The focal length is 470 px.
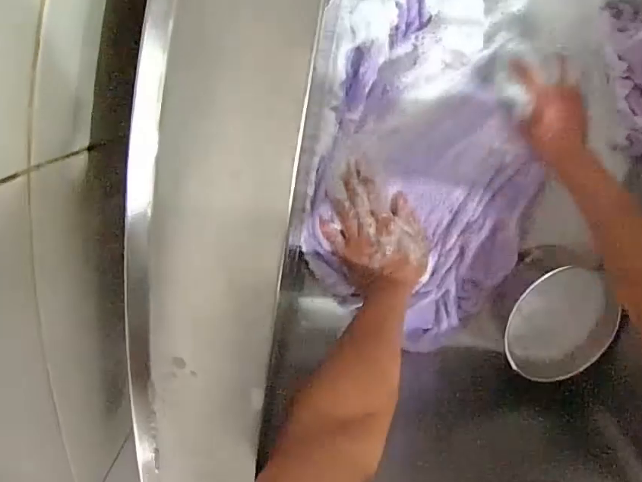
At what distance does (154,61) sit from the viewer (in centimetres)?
21.3

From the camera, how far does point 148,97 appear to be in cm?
21.9

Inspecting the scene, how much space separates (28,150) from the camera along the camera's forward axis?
0.208 m

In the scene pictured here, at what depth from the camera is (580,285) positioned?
0.498 metres

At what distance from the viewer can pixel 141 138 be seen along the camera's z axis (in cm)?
22.5

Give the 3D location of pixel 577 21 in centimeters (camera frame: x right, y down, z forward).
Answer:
(30.2, -25.7, 45.1)

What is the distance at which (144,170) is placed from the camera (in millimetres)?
232

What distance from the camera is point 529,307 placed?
52.7cm

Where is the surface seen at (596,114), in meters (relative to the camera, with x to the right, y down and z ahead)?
(0.336, -0.153, 0.491)

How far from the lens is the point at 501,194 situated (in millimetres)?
542

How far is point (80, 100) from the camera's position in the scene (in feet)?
0.809

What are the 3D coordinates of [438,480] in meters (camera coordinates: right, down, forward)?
(0.112, 0.234, 0.406)
